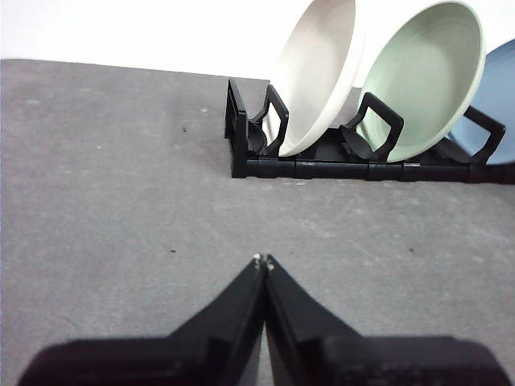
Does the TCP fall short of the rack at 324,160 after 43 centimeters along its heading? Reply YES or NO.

NO.

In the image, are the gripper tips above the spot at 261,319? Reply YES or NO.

YES.

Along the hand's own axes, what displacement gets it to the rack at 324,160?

7.3 centimeters to the right, 4.4 centimeters down and 30.9 centimeters forward.

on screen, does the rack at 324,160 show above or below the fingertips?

Above.

